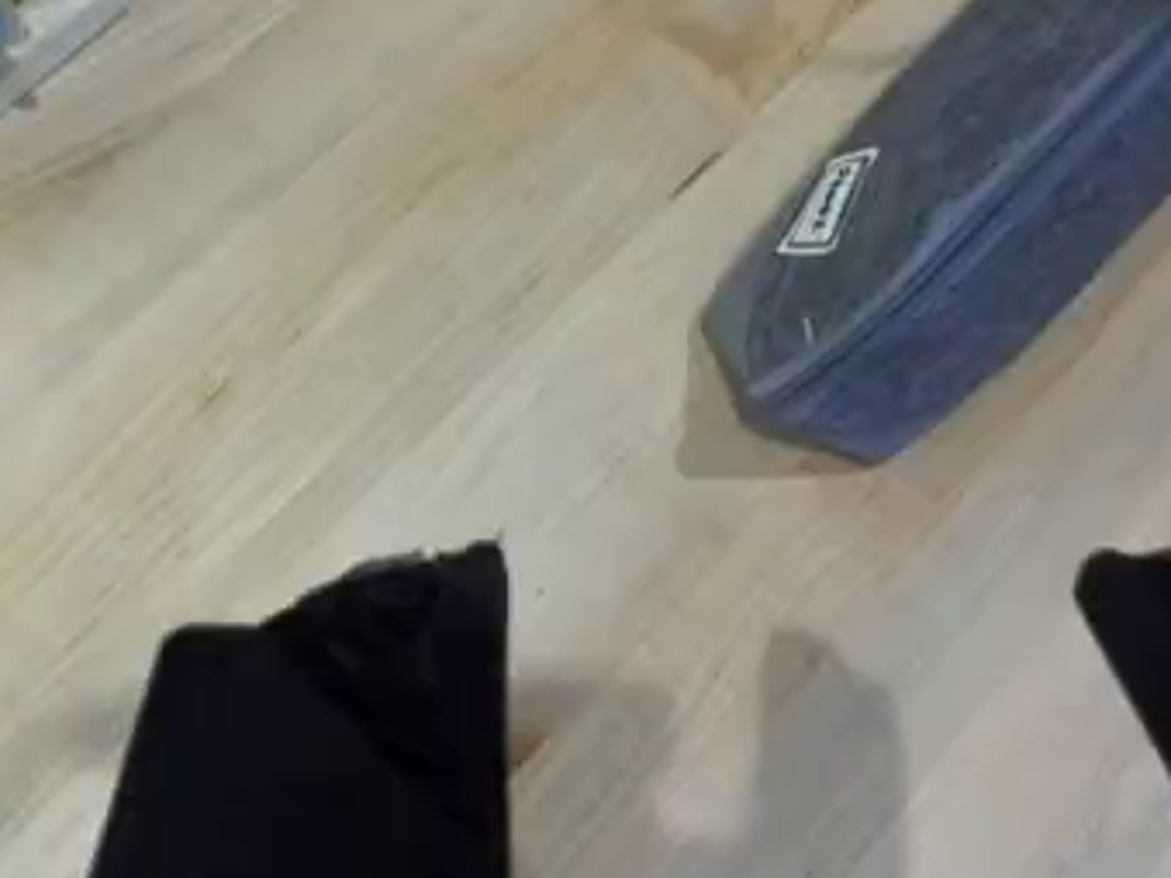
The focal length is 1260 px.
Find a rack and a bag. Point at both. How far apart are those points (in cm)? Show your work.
Rack: at (5, 95), depth ≈ 40.0 cm
Bag: at (1024, 160), depth ≈ 33.0 cm
Difference across the image ≈ 29.8 cm
Depth difference = 40.0 − 33.0 = 7.0 cm
Straight-line distance = √(difference across the image² + depth difference²) = √(29.8² + 7.0²) = 30.6 cm
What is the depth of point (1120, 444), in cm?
41.5
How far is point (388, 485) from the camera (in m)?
0.387
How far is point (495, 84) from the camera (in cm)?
42.6
